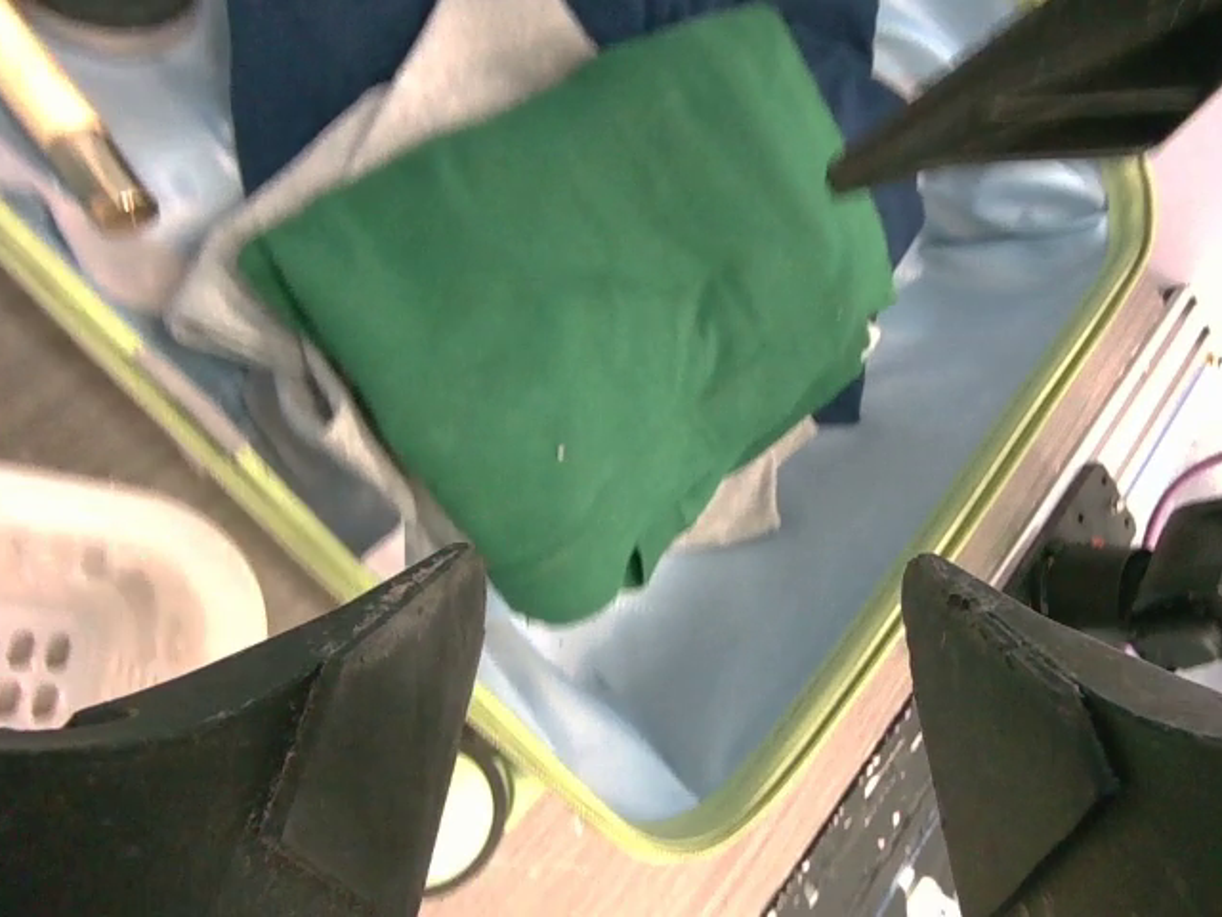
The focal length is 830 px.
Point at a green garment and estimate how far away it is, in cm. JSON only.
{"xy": [589, 287], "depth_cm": 29.0}
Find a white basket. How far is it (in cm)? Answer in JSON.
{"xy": [77, 591], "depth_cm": 25.2}
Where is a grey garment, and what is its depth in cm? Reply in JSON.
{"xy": [499, 48], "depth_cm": 30.3}
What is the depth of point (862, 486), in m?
0.394
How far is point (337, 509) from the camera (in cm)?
25.6
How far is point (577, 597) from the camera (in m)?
0.265
